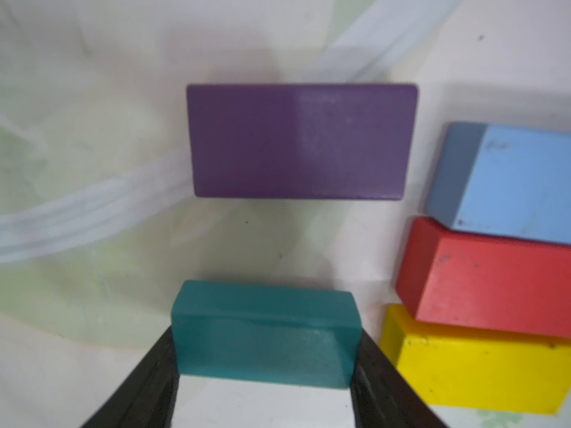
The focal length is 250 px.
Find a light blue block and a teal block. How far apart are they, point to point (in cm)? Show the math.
Light blue block: pixel (525, 183), depth ≈ 6.8 cm
Teal block: pixel (247, 332), depth ≈ 8.0 cm
Gap in the image plane ≈ 8.8 cm
Depth gap = 8.0 − 6.8 = 1.2 cm
Total distance = √(gap in the image plane² + depth gap²) = √(8.8² + 1.2²) = 8.9 cm
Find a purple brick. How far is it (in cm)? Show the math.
Pixel: (282, 140)
Edges: (191, 141), (410, 141)
Apparent span = 410 − 191 = 219 px
Physical span ≈ 6.0 cm
Distance = focal length × physical span ÷ apparent span = 250 × 6.0 ÷ 219 = 6.8 cm
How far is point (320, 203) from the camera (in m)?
0.09
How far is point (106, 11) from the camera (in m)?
0.07
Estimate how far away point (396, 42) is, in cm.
7.3
